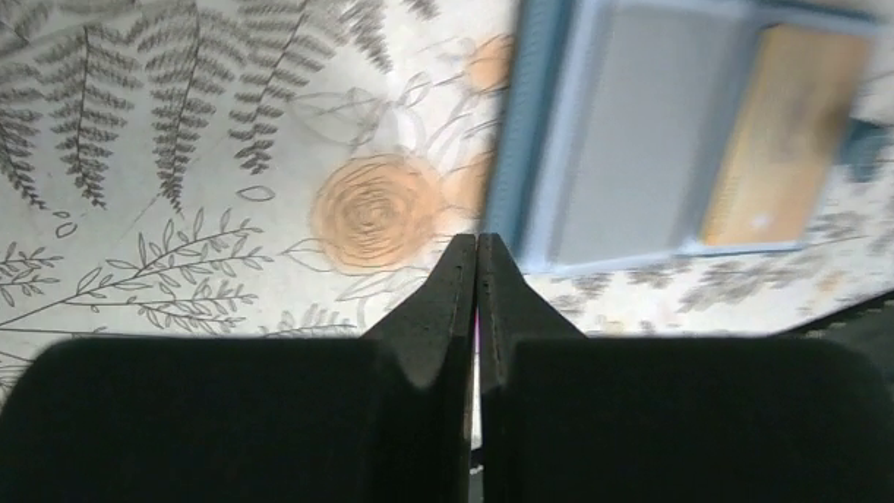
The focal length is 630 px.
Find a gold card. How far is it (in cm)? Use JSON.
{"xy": [811, 60], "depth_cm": 22.7}
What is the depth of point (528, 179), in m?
0.200
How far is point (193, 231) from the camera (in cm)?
17.1
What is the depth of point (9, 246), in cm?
15.4
